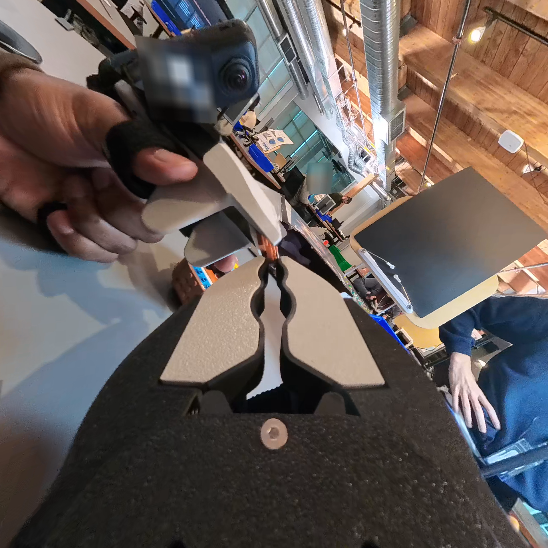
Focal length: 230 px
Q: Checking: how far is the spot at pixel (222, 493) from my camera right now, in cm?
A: 4.2 centimeters.
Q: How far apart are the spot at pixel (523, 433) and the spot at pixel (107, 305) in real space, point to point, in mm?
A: 1083 millimeters.
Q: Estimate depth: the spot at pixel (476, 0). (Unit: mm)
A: 2411 millimeters.
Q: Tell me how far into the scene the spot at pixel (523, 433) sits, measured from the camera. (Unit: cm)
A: 67.1 centimeters.
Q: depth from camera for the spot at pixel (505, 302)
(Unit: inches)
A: 29.7 inches.
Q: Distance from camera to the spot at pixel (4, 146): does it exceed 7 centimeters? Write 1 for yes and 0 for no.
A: 1
